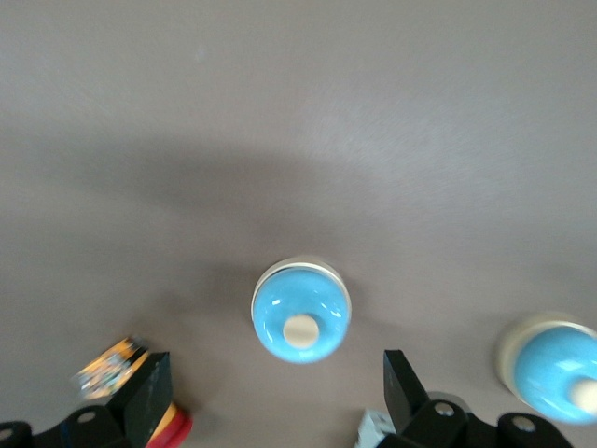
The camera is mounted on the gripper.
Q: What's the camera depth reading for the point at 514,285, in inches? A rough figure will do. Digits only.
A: 9
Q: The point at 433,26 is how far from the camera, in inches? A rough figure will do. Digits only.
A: 8
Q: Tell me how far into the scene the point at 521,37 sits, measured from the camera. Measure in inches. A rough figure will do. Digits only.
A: 8
